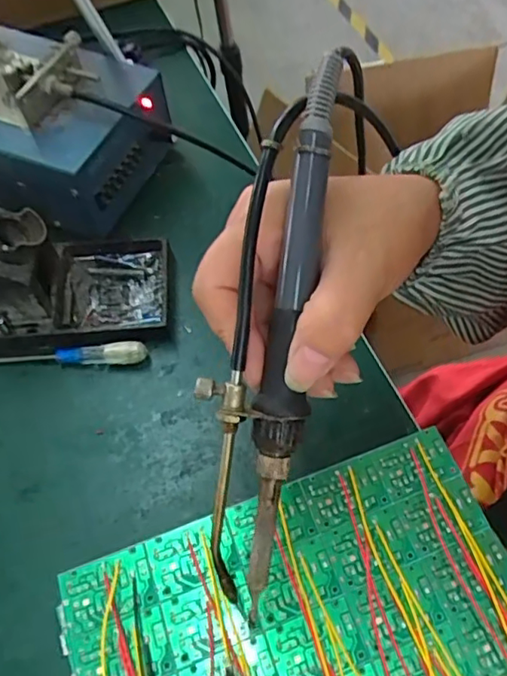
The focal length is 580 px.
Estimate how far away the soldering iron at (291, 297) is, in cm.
21.4
